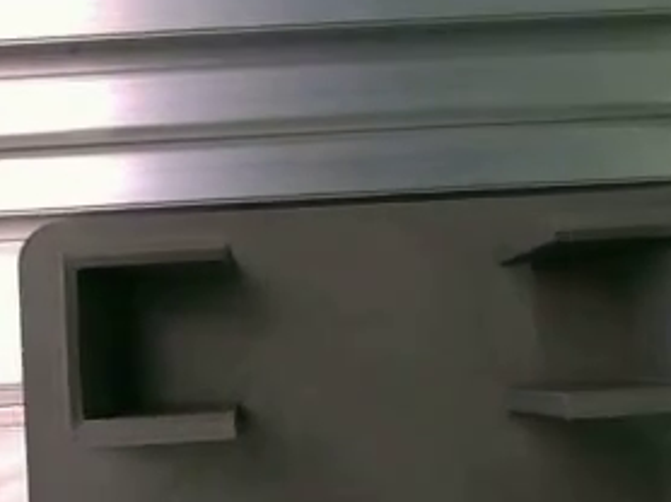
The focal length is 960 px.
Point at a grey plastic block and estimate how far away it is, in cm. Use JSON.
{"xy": [628, 298], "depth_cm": 21.0}
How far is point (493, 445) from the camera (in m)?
0.214
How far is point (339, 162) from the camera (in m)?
0.223
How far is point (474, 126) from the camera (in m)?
0.224
